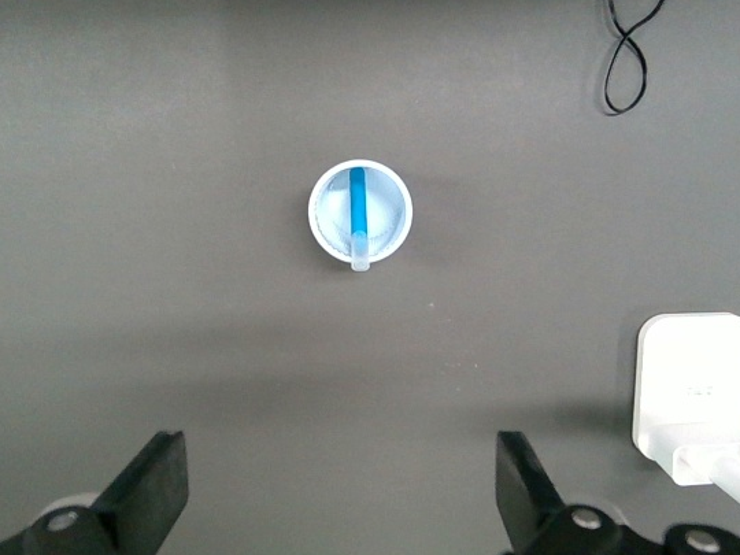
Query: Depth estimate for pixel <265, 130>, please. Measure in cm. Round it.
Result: 54
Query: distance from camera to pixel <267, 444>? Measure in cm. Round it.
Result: 62
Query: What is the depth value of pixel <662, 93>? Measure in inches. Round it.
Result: 21
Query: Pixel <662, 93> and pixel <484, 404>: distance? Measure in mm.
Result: 378
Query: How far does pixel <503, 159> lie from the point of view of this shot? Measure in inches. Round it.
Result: 22
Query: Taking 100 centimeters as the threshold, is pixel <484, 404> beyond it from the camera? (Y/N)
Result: N
